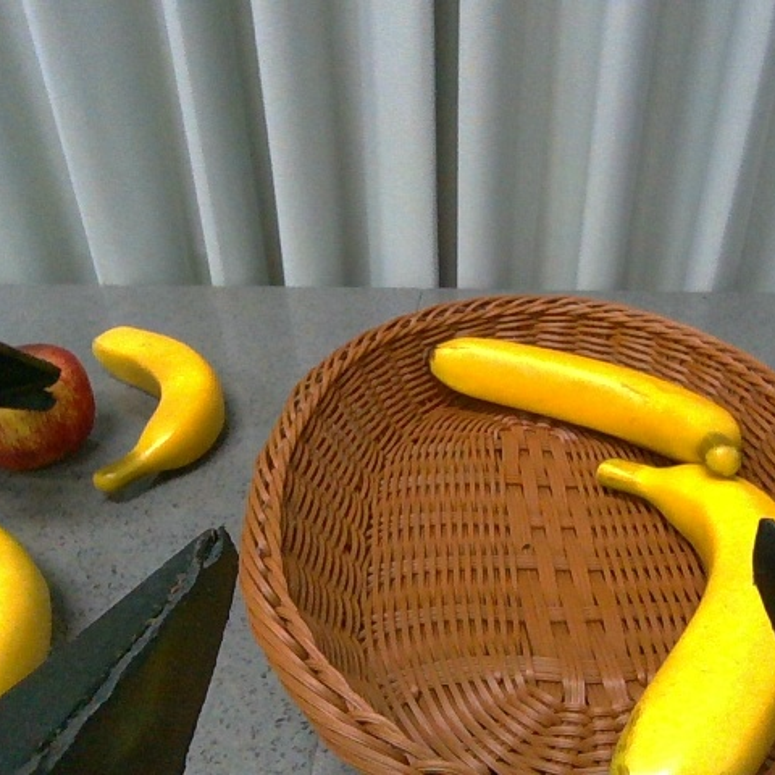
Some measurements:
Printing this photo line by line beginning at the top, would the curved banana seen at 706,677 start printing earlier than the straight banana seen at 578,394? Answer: No
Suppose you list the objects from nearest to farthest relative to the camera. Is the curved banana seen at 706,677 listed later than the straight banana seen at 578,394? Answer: No
